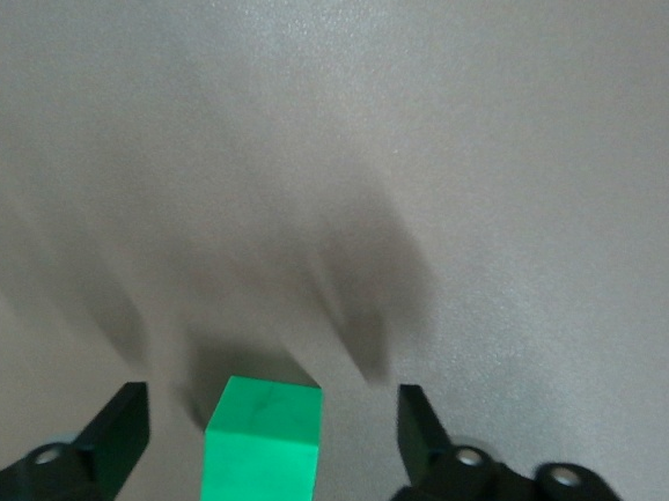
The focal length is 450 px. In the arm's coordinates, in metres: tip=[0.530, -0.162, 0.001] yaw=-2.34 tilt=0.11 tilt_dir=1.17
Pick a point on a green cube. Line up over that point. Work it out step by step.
Green cube: pixel (261, 457)
Going straight down, the gripper lands at: (273, 415)
Error right in the image ≈ 0.004 m
Error up in the image ≈ 0.011 m (as if seen from straight overhead; perspective puts the point's pixel below the landing spot)
Image right, in the arm's axes = (cos(yaw), sin(yaw)) = (cos(-2.34), sin(-2.34)) = (-0.696, -0.718)
Image up, in the arm's axes = (-sin(yaw), cos(yaw)) = (0.718, -0.696)
Move = error right · image right + error up · image up = 0.004 · (-0.696, -0.718) + 0.011 · (0.718, -0.696) = (0.005, -0.011) m
Goal = tip + move = (0.530, -0.162) + (0.005, -0.011) = (0.535, -0.173) m
Distance to move = √(0.005² + (-0.011)²) = 0.012 m
Lined up already (within 0.02 m)? 0.012 < 0.02, so yes
